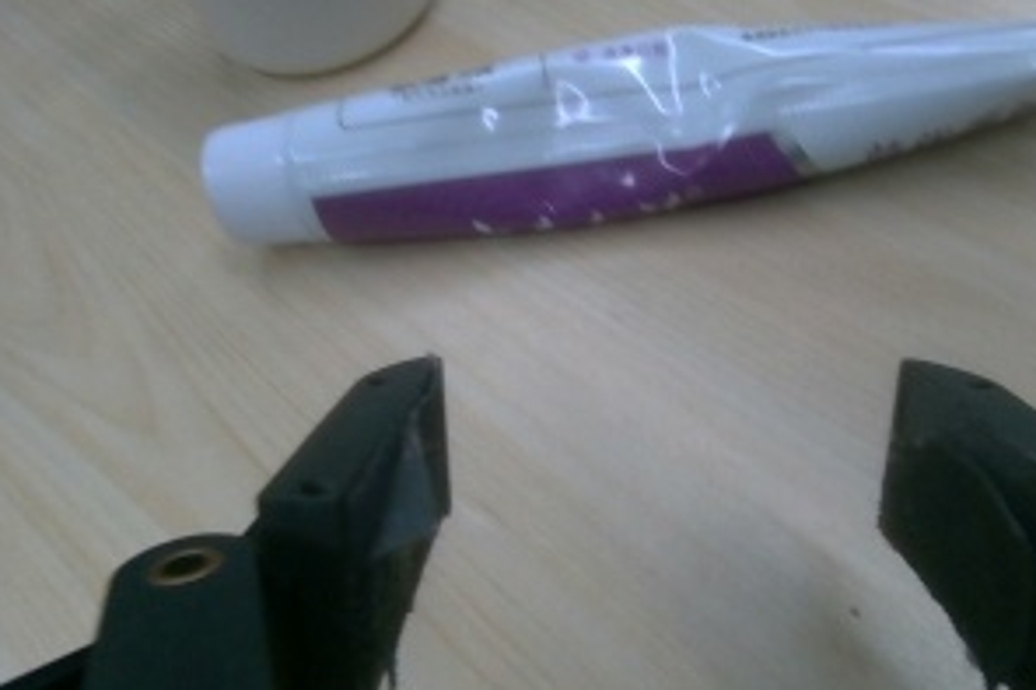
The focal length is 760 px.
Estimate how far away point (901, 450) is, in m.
0.094
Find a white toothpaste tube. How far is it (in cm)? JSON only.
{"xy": [666, 120], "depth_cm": 16.0}
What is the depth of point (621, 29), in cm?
20.8
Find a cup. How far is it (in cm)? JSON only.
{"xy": [306, 1], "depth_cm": 19.2}
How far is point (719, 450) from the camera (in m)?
0.145
